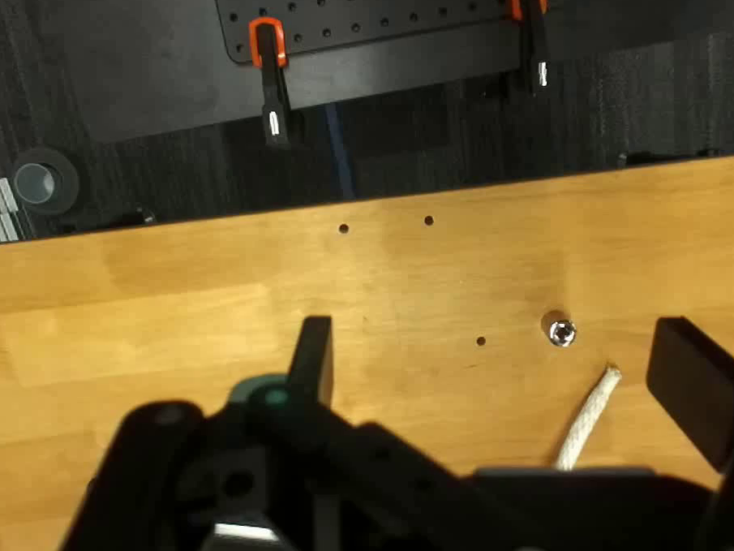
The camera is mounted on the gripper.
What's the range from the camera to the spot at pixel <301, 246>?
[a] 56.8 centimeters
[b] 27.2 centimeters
a
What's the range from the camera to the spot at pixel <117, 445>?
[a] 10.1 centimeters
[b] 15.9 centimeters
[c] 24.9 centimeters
a
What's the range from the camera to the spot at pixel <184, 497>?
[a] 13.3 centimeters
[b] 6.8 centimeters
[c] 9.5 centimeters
c
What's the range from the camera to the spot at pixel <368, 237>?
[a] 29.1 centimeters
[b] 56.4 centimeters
b
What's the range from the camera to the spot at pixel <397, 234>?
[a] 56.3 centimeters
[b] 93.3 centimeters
a
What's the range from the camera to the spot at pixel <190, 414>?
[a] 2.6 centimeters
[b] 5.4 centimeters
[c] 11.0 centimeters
c
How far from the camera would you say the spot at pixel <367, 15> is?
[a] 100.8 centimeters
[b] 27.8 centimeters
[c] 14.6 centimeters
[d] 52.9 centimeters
d
